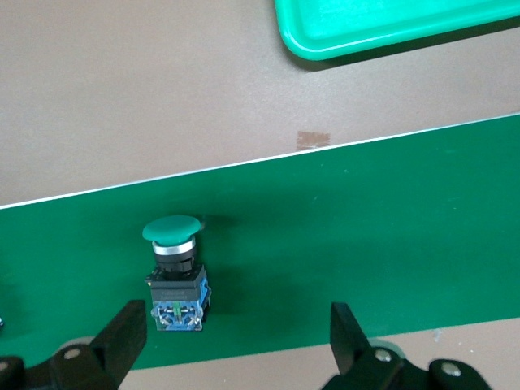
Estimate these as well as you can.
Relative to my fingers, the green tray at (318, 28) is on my right.
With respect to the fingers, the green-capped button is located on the left.
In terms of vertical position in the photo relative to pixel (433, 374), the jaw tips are further up.
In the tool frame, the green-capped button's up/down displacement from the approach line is 3.0 cm up.
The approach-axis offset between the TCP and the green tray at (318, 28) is 12.7 cm.
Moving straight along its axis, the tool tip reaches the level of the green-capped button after 5.6 cm.
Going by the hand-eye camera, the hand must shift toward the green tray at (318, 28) up.
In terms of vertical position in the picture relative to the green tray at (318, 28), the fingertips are further down.
